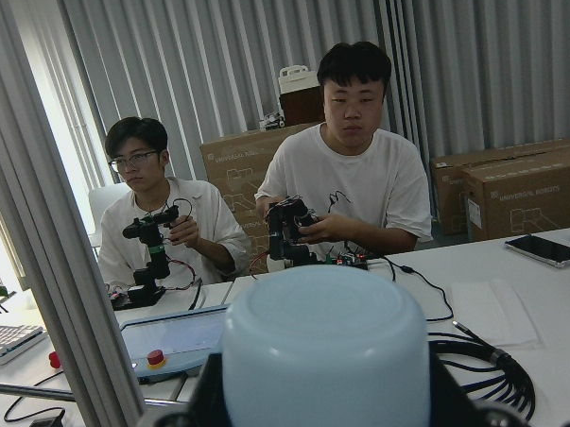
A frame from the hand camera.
(1) Relative to the camera, is pixel <516, 48> farther off than pixel <548, 179>?
Solution: Yes
(2) Figure out whether pixel <239, 196> or pixel <284, 242> is nearer the camera.
Solution: Pixel <284, 242>
(3) what's the real distance pixel <324, 411> to pixel <239, 196>
Answer in meters.
Solution: 2.89 m
(4) How far away does pixel <236, 337> sit from the point where this was shot (meters)?
Solution: 0.12 m
(5) Estimate depth: pixel <324, 411>. Answer in meters.
Solution: 0.10 m
